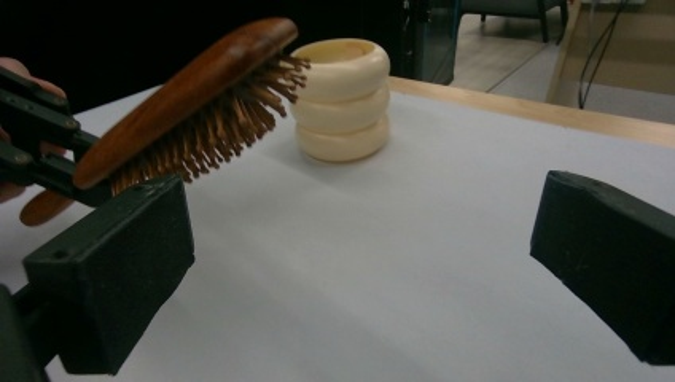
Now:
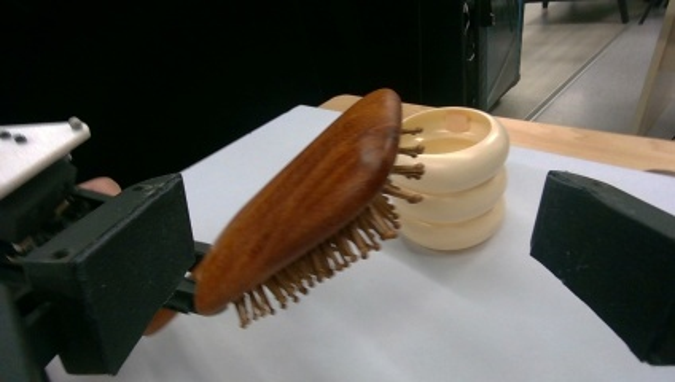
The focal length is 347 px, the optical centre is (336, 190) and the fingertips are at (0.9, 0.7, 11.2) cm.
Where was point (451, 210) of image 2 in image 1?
[336, 120]
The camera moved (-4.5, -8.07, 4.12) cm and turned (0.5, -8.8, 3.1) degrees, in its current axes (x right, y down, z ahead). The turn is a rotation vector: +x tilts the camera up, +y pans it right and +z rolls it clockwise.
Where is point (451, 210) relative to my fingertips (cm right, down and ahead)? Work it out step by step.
In image 1: (336, 120)
Lens distortion: small
With the camera's turn undone = (336, 120) rotated by (-0.5, 8.8, -3.1) degrees = (386, 121)
Shift in y = 121 - 210 = -89 px
Pixels from centre = 121 - 190 = -69 px
Depth = (focal length * move down - pixels from centre * move ahead) / shift = (347 * (-8.07) - (-69) * 4.12) / (-89) = (-2800.29 - (-284.28)) / (-89) = -2516.01 / (-89) = 28.3 cm
Right of the camera = (x - centre x) * depth / focal length = (451 - 336) * 28.3 / 347 = 9.4 cm
Down from the camera = (y - centre y) * depth / focal length = (210 - 190) * 28.3 / 347 = 1.6 cm
Offset = (right, down, depth) - fingertips = (9.4, 1.6, 28.3) - (0.9, 0.7, 11.2) = (8.5, 0.9, 17.1) cm
If I closed now, would that point be between the fingertips? no
